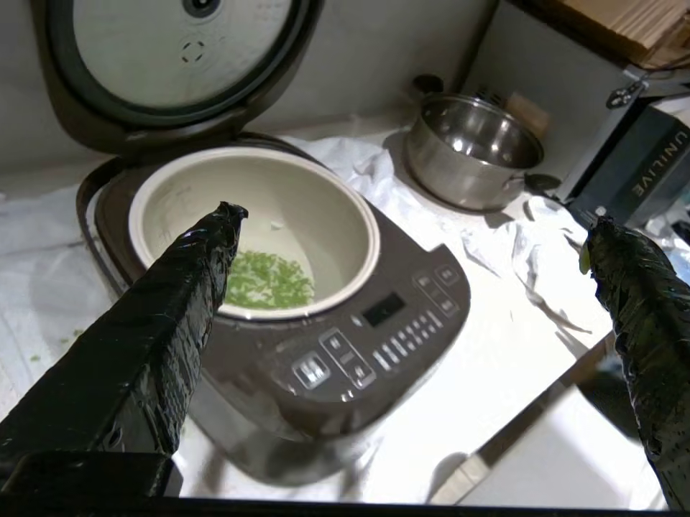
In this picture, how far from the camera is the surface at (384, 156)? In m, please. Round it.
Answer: 0.84
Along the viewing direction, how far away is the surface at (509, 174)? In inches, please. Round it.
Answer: 31
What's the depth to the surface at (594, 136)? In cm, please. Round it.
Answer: 81
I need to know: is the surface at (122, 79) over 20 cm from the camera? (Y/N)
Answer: Y
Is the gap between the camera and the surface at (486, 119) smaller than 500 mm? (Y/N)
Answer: N
